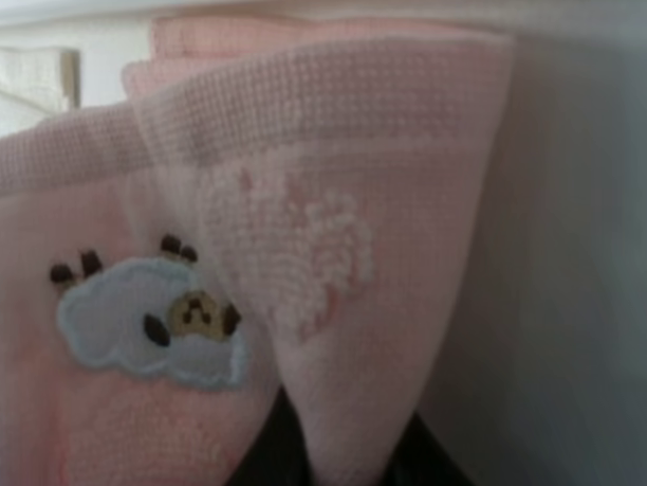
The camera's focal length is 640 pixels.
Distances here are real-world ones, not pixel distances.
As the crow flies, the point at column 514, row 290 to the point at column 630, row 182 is 2.8 cm.
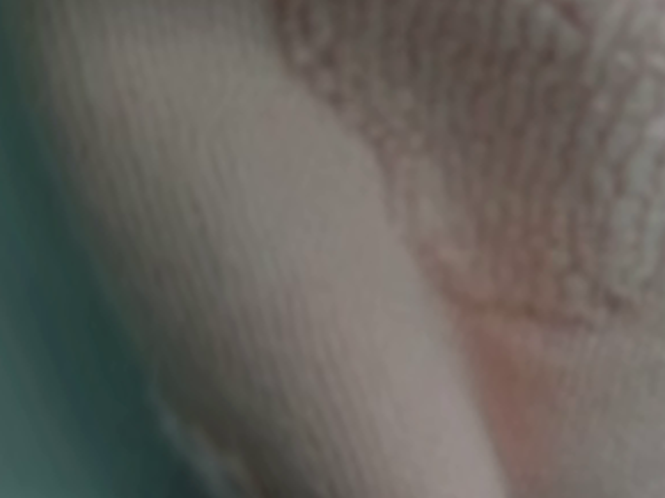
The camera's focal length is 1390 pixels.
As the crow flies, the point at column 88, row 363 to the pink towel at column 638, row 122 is 4.5 cm.
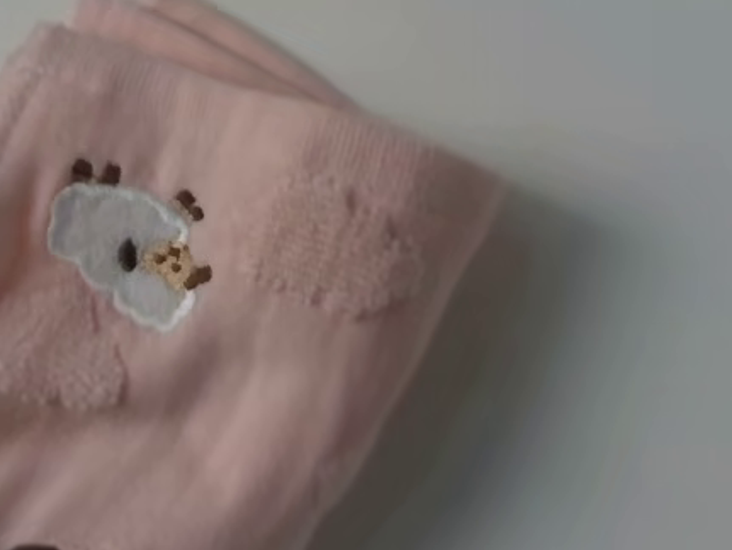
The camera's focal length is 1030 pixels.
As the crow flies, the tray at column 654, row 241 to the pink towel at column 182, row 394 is 12.8 cm.
